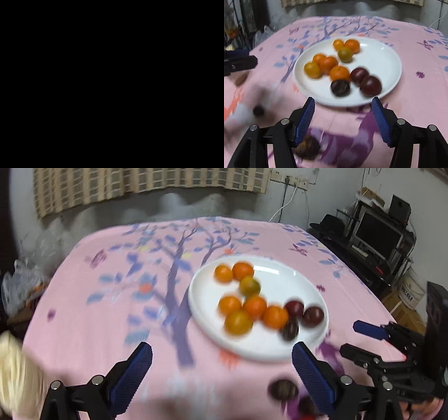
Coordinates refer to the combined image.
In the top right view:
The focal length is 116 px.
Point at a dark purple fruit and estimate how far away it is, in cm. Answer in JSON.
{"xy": [370, 86], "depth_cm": 18.6}
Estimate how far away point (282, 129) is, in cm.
6.4
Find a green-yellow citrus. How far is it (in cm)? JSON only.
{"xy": [345, 54], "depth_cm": 29.0}
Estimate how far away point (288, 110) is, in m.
0.204
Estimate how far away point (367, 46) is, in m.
0.337
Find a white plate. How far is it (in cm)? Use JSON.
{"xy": [381, 58], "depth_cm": 29.4}
